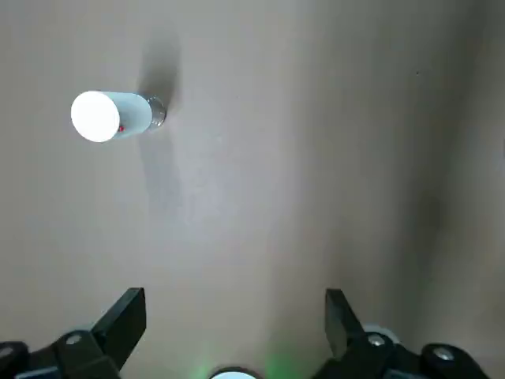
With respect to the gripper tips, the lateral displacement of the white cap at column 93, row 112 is 187mm to the left.
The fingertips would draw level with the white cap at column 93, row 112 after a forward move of 221mm.
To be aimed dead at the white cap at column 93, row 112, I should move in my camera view up.
